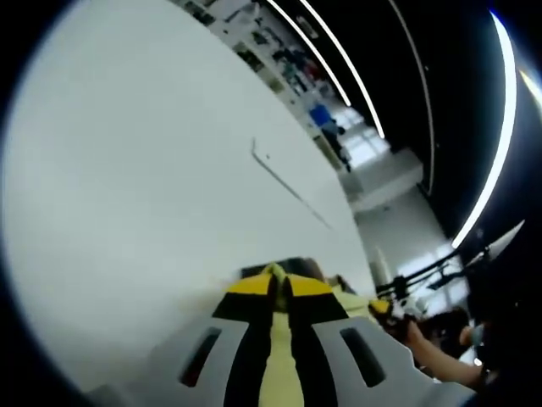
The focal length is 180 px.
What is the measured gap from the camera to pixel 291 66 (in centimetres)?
439.7

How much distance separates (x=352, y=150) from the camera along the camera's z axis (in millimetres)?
5007

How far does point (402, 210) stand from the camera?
3.928m

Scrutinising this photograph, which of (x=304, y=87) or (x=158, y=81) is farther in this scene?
(x=304, y=87)

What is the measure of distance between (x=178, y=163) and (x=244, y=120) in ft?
0.643

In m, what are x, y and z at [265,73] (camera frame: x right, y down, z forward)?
(-0.314, -2.987, 3.524)

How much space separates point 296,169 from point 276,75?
2.019 meters

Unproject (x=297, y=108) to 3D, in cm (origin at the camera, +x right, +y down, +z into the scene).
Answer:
(23.0, -109.0, 198.2)

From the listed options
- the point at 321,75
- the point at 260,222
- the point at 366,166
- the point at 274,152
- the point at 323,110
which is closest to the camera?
the point at 260,222

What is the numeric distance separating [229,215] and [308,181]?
309 millimetres

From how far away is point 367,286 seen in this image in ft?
1.742

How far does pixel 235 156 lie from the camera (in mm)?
219

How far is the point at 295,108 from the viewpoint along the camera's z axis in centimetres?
197.9

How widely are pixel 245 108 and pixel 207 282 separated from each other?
0.330m

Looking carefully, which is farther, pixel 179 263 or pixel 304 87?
pixel 304 87

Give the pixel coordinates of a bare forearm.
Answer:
(445, 365)

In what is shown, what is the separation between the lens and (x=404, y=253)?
3.435 metres

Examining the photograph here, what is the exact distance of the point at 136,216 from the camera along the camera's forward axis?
86mm
